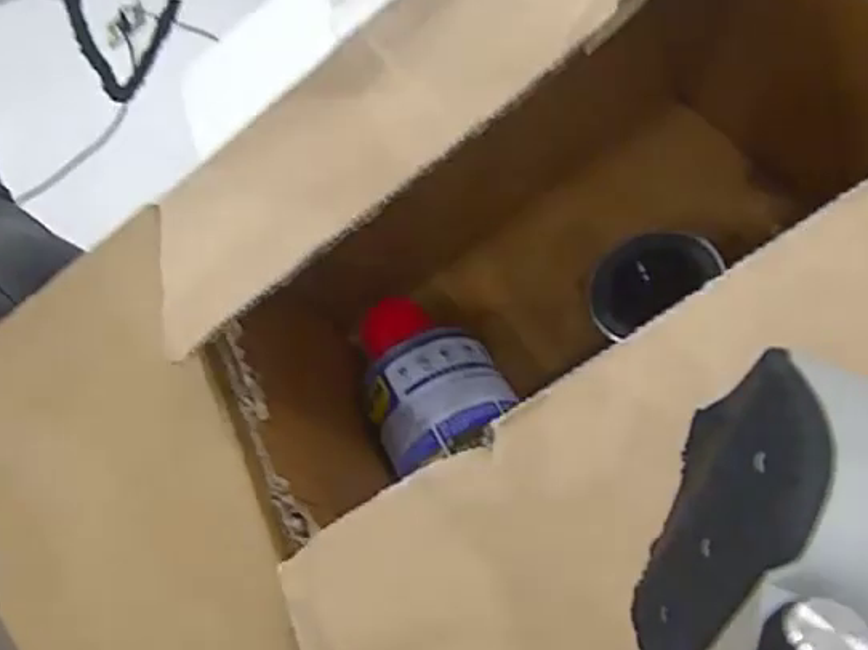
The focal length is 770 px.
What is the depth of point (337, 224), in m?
0.27
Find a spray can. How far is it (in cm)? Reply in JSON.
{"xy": [433, 386], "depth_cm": 33.5}
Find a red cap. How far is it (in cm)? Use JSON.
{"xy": [391, 320], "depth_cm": 38.1}
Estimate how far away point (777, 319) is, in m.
0.18
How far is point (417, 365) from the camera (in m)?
0.34
